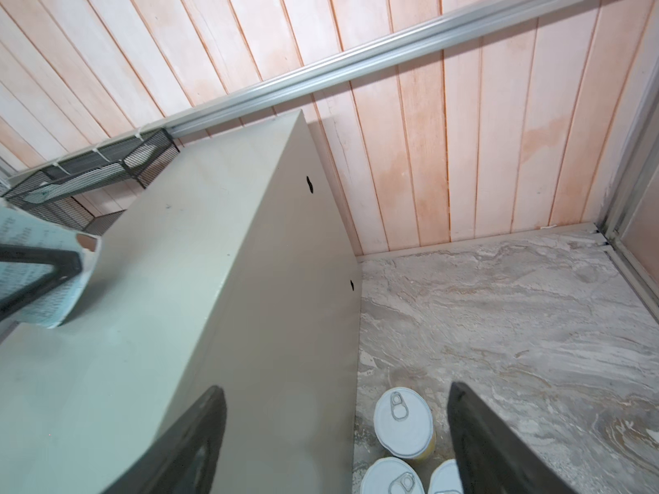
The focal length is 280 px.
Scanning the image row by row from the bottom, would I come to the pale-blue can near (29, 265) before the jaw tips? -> No.
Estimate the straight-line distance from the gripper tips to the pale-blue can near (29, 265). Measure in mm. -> My estimate: 244 mm.
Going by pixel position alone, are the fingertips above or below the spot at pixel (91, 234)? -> In the 2D image, the fingertips are below the spot at pixel (91, 234).
